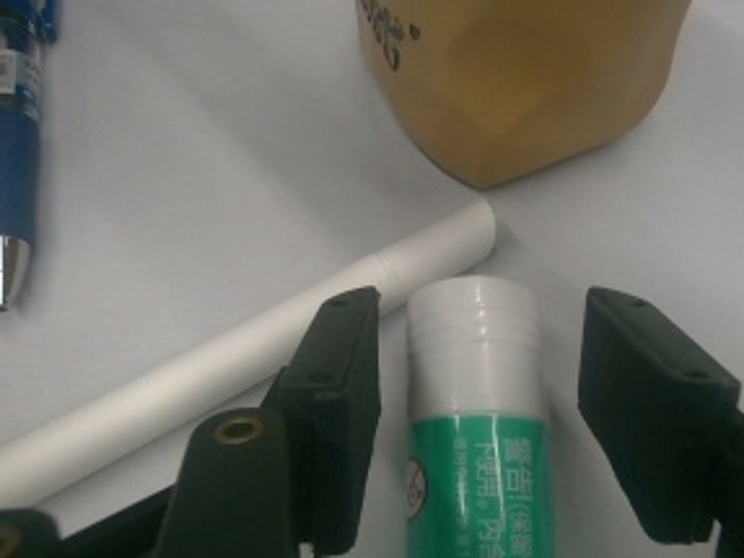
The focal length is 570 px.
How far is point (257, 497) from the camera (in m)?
0.06
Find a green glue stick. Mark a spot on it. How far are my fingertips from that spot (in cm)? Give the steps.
Where the fingertips would meet: at (465, 328), depth ≈ 11.2 cm
Green glue stick: at (475, 413), depth ≈ 9.1 cm
Ahead = object depth - fingertip depth = 9.1 - 11.2 = -2.1 cm
Right of the fingertips ≈ 0.0 cm
Down from the fingertips ≈ 1.2 cm
Total distance = sqrt(ahead^2 + right^2 + down^2) = sqrt((-2.1)^2 + 0.0^2 + 1.2^2) = 2.4 cm
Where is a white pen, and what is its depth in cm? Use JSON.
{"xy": [193, 385], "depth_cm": 10.9}
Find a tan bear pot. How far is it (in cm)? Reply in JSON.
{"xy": [519, 63], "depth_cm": 10.5}
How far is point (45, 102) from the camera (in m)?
0.16
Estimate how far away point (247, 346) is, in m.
0.11
